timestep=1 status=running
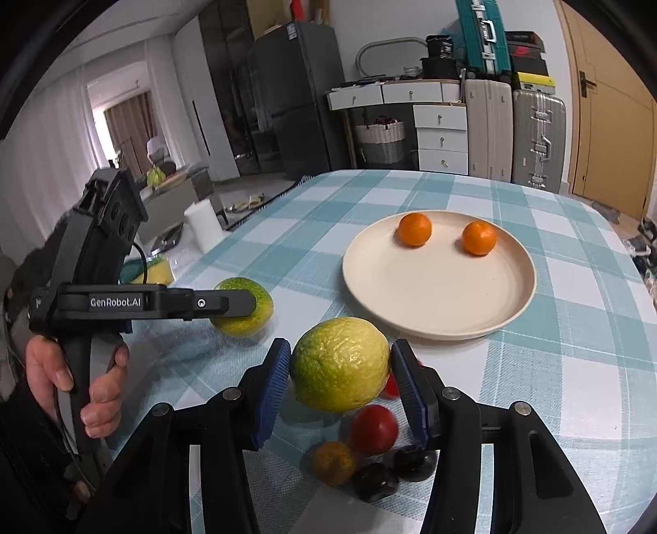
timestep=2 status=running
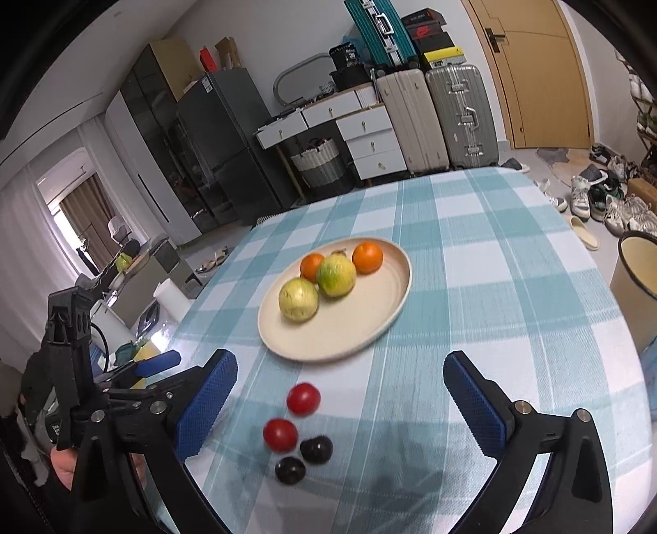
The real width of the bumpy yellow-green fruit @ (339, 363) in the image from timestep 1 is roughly 44 mm.
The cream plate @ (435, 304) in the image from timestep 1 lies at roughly 201 mm from the camera.
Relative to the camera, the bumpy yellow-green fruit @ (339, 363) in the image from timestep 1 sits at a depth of 101 mm.
